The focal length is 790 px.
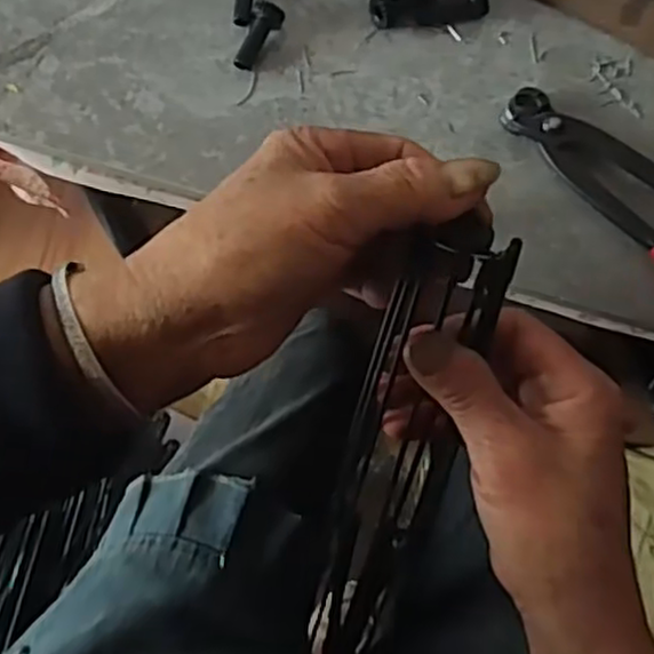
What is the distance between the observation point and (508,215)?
39.5cm

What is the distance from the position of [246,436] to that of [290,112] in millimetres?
259

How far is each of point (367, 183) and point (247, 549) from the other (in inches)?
13.49

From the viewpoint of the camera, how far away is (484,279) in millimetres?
292

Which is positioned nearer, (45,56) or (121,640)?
(45,56)

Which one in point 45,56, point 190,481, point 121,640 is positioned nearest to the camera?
point 45,56

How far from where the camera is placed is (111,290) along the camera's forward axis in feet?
0.810

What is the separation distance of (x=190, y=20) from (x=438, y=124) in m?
0.150

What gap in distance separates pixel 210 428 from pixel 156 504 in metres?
0.067

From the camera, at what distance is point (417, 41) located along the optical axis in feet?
1.373

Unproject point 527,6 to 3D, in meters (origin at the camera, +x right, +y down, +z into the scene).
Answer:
(0.115, -0.184, 0.429)

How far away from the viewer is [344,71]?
41.2cm

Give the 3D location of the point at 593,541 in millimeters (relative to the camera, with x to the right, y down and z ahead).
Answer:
(93, 72, 291)

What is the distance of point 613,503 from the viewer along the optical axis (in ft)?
0.970

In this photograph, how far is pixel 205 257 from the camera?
0.247 meters

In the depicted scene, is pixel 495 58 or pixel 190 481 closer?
pixel 495 58

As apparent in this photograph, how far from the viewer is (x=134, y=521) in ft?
1.836

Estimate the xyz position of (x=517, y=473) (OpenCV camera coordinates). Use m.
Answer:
(0.067, 0.049, 0.290)

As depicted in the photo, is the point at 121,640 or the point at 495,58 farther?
the point at 121,640

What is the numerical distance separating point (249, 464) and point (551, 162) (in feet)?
0.957

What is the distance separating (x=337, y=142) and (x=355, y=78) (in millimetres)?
146

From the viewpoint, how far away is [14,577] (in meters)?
1.021

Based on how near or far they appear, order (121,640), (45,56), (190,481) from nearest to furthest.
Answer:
(45,56) → (121,640) → (190,481)
